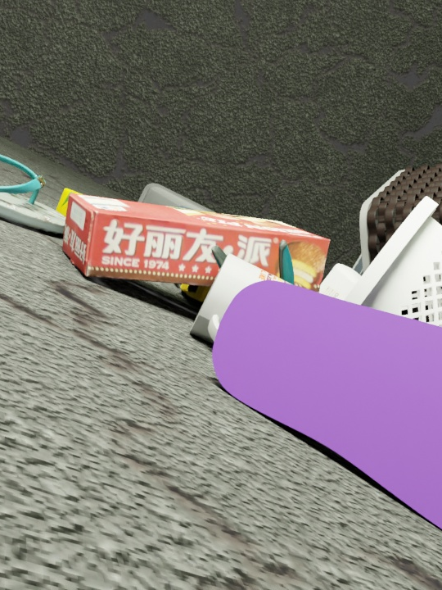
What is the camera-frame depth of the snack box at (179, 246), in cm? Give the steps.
Opposite edges: (63, 233), (324, 266)
Actual size across the view ≈ 25.5 cm
Apparent size = √((324 − 63)² + (266 − 233)²) = 263 px
Focal length ≈ 750 px
Distance = focal length × actual size / apparent size = 750 × 25.5 / 263 = 72.7 cm
